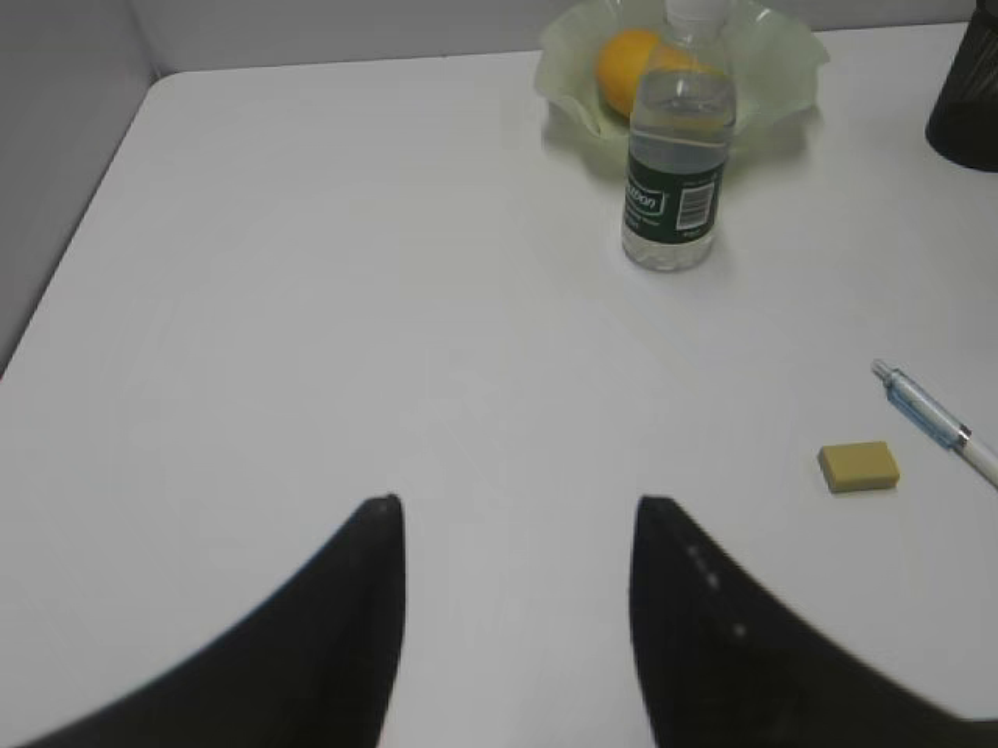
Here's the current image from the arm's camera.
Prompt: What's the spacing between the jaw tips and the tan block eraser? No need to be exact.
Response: About 32 centimeters

